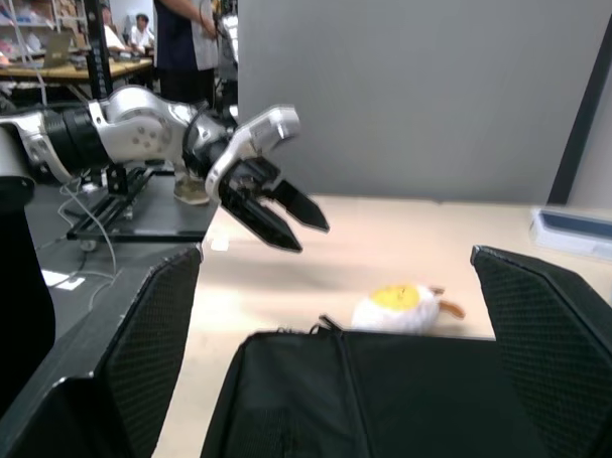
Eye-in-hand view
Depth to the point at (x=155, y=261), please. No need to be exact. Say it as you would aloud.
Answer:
Eight centimetres.
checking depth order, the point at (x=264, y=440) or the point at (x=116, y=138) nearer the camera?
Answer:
The point at (x=264, y=440).
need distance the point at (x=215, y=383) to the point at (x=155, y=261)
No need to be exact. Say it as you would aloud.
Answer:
Twenty-eight centimetres.
